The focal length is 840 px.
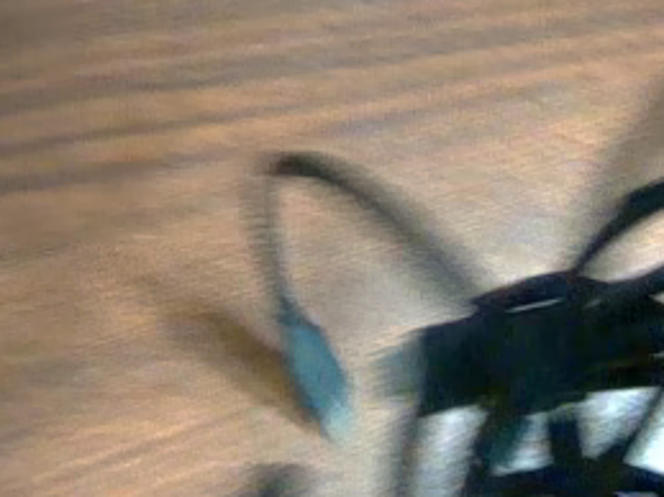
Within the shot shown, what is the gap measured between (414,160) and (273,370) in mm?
78

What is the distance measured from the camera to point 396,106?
0.259m

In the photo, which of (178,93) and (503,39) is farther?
(503,39)

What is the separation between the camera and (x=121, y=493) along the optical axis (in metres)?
0.216

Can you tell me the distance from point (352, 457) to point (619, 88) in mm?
164

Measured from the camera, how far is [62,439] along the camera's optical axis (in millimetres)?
212

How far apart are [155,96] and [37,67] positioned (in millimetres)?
30

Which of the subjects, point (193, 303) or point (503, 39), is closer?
point (193, 303)

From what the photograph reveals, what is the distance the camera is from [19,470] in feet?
0.683

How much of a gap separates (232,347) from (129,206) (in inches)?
1.83

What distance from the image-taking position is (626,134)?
29.3 cm

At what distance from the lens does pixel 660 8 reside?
30.8 centimetres

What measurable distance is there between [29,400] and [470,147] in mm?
148

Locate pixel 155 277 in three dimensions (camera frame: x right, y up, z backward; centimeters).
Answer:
(-4.6, -0.8, -22.5)

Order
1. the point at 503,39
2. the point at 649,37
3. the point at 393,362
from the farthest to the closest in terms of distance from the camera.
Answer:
the point at 649,37, the point at 503,39, the point at 393,362

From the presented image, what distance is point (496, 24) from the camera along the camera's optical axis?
27.8 cm

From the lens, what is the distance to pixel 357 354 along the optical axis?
24.4 centimetres

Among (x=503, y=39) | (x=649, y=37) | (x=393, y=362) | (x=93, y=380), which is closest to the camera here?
(x=93, y=380)

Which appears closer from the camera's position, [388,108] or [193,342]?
[193,342]

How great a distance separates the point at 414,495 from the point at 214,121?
0.122 metres

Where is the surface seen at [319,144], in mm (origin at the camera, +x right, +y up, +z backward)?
(-3, 31, -248)

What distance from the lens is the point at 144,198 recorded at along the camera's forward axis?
0.227 meters

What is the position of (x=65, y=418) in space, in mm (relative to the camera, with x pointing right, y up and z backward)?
(-65, -42, -213)
